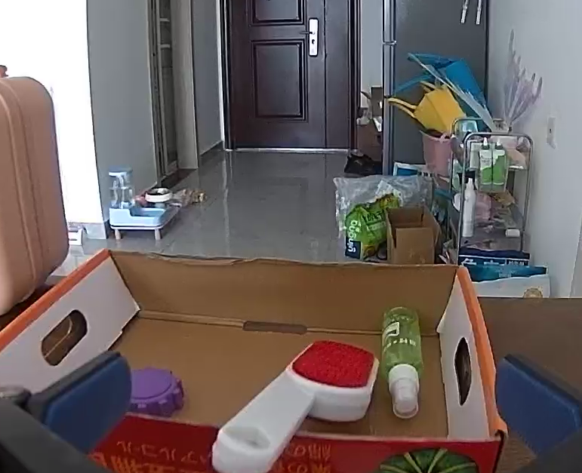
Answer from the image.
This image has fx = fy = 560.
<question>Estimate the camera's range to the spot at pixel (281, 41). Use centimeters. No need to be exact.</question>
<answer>452 cm</answer>
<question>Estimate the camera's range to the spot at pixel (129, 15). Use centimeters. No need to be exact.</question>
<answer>299 cm</answer>
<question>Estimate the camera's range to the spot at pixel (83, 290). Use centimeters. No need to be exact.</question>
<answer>46 cm</answer>
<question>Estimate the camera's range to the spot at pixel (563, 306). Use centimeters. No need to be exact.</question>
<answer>53 cm</answer>
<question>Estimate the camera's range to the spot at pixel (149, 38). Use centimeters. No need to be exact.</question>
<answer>333 cm</answer>
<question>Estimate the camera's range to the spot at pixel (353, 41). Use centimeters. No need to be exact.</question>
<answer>443 cm</answer>
